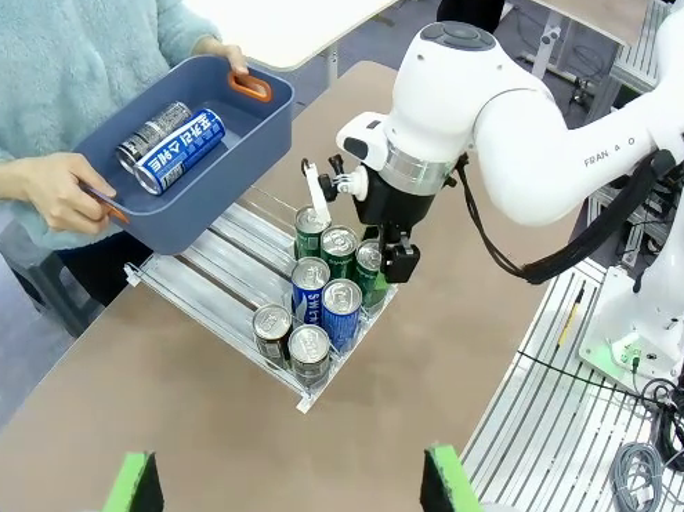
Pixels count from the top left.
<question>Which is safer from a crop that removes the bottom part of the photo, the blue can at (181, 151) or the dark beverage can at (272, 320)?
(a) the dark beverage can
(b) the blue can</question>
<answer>b</answer>
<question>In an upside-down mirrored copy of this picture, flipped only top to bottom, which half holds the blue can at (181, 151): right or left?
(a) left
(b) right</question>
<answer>a</answer>
